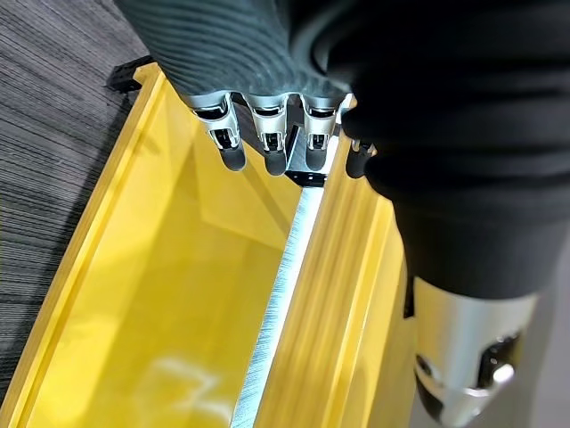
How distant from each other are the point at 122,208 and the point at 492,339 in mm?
352

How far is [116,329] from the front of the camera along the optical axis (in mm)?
320

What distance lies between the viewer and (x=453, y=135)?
48 mm

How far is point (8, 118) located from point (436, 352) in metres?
0.572

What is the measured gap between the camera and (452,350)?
0.068 m

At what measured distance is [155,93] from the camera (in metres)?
0.347

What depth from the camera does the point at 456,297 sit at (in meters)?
0.062

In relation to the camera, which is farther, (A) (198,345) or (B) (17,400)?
(A) (198,345)

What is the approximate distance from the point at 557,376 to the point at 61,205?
2.046ft

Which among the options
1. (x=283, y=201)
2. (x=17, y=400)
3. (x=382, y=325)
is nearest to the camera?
(x=382, y=325)

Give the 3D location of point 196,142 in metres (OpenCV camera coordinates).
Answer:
(-0.136, -0.126, 0.402)

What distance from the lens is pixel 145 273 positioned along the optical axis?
34.5 centimetres

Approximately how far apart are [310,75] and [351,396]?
0.165m

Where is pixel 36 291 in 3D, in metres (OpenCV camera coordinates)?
(-0.395, 0.095, 0.432)

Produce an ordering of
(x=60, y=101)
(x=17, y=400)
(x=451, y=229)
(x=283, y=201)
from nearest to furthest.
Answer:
(x=451, y=229)
(x=17, y=400)
(x=60, y=101)
(x=283, y=201)

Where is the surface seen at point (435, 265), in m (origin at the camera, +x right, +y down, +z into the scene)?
(0.032, 0.008, 0.062)

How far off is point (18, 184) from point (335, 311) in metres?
0.498

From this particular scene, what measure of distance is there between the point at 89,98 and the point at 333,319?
0.552m

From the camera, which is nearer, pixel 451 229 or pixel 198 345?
pixel 451 229

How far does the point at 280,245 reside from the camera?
0.630 meters

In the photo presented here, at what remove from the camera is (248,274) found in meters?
0.531

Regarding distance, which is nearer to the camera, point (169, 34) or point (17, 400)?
point (169, 34)

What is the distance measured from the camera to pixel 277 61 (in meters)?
0.069
